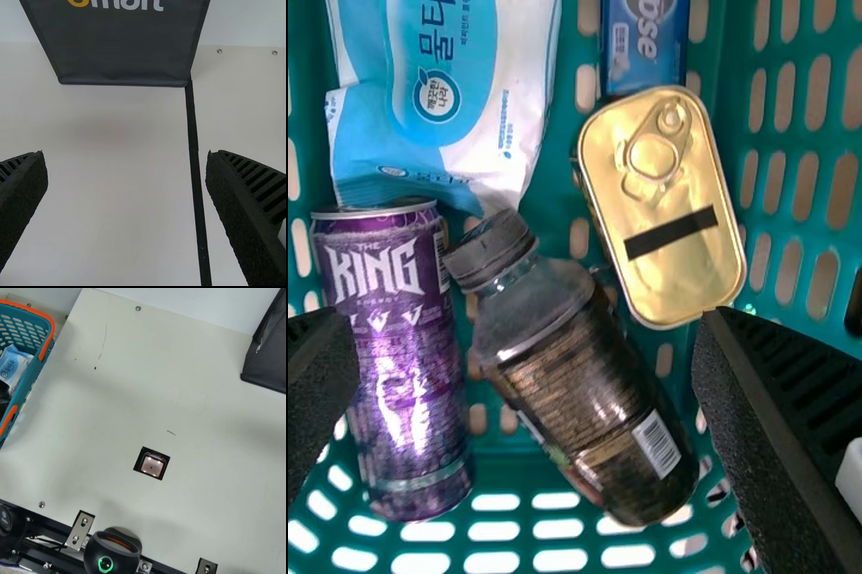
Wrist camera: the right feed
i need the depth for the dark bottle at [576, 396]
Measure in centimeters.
19.7
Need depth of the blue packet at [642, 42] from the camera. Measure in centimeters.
20.2
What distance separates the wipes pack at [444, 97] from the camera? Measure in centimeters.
18.0
